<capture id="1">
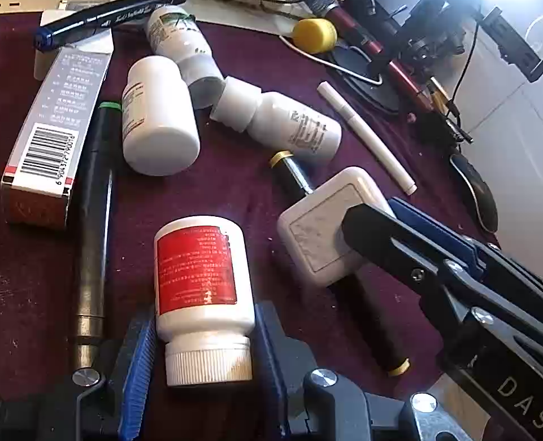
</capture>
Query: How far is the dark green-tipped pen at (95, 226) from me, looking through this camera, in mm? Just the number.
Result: 120
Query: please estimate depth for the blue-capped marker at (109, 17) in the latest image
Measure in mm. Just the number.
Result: 161
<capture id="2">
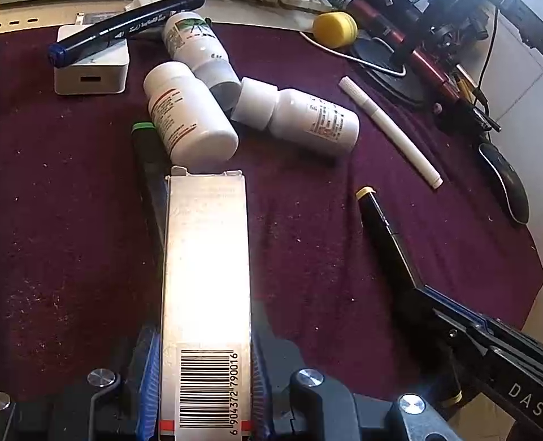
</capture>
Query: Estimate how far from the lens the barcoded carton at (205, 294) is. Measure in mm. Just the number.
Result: 104
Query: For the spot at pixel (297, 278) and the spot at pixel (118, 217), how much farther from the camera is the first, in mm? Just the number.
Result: 26
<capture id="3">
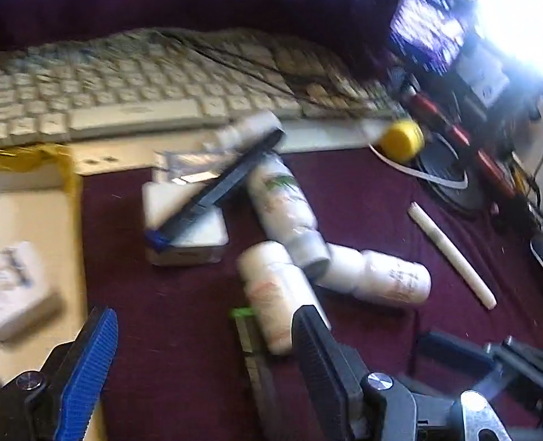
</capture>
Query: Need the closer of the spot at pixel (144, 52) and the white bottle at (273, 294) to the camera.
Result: white bottle at (273, 294)
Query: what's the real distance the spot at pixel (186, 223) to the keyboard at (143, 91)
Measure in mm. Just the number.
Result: 139
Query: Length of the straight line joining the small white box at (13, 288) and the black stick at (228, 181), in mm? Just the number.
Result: 144
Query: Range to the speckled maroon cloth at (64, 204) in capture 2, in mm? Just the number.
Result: 141
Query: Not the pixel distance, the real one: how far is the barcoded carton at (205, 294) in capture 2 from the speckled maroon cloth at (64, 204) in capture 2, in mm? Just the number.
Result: 90
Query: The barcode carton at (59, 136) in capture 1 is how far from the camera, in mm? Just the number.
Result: 113
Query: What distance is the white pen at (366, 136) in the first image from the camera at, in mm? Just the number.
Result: 292
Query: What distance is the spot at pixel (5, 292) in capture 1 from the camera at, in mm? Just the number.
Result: 100
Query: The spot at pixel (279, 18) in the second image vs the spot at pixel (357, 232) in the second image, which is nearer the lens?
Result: spot at pixel (357, 232) in the second image
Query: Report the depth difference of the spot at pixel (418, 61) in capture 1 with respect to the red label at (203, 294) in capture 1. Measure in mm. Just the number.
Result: 313
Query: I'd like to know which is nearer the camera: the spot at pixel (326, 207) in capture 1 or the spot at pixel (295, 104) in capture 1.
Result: spot at pixel (326, 207) in capture 1
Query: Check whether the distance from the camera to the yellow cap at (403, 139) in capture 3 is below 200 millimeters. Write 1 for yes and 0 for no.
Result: 0
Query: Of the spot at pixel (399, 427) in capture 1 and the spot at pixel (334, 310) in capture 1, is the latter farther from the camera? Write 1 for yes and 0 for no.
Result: 1
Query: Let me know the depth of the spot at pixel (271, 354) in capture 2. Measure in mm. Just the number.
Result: 92
